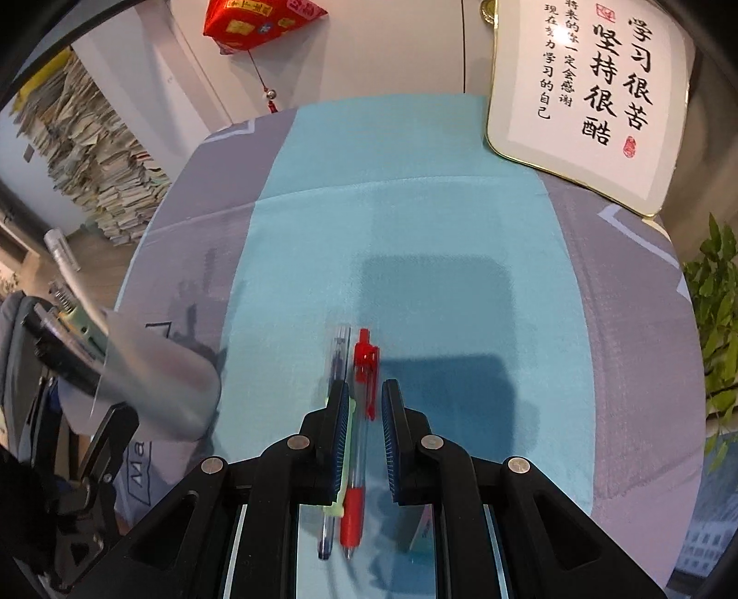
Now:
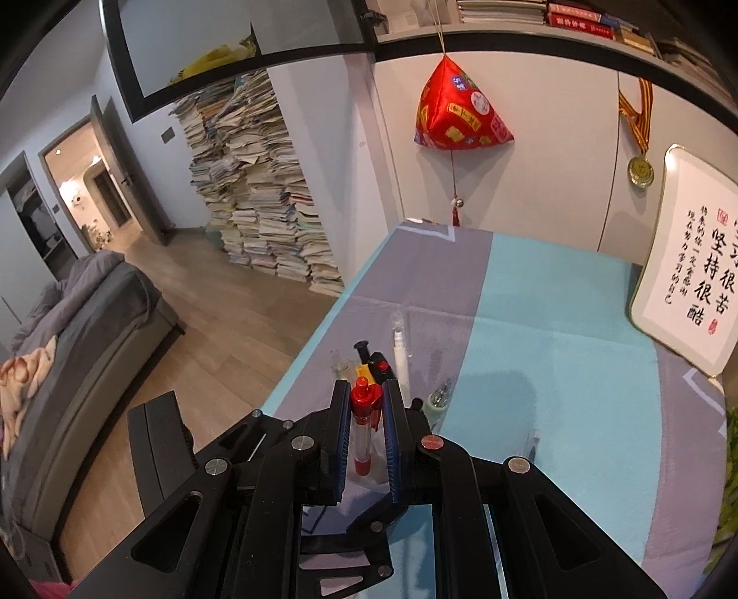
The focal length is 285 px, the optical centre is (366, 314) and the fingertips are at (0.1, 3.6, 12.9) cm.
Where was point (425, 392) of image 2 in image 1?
[199, 303]
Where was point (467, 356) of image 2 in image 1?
[247, 248]
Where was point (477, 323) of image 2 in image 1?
[261, 206]
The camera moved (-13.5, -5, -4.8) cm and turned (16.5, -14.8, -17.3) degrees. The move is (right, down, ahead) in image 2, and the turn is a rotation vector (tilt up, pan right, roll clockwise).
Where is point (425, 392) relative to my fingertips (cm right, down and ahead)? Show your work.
Match in image 1: (199, 303)
Lens distortion: too large to triangulate
Estimated depth ≈ 26.8 cm
Right of the camera ≈ 5.8 cm
Down from the camera ≈ 7.7 cm
From the fingertips = (right, down, depth) - fingertips = (5.8, 7.7, 26.8) - (0.1, 3.6, 12.9) = (5.7, 4.1, 13.9) cm
Is that point where the fingertips would close? no
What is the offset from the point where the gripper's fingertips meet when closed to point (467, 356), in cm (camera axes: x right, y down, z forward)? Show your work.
Match in image 1: (247, 248)
Lens distortion: too large to triangulate
Estimated depth ≈ 28.4 cm
Right of the camera ≈ 10.6 cm
Down from the camera ≈ 4.4 cm
From the fingertips = (right, down, depth) - fingertips = (10.6, 4.4, 28.4) - (0.1, 3.6, 12.9) = (10.5, 0.8, 15.5) cm
Is that point where the fingertips would close? no
